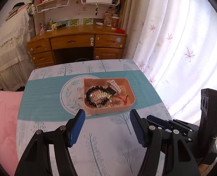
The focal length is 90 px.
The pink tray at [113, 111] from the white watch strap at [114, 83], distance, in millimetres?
97
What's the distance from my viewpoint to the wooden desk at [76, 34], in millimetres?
716
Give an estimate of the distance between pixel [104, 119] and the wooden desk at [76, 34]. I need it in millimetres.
837
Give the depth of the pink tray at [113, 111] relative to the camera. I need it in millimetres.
289
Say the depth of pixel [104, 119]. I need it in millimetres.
282
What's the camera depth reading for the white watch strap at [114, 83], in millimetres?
317
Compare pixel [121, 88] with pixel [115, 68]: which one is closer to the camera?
pixel [121, 88]
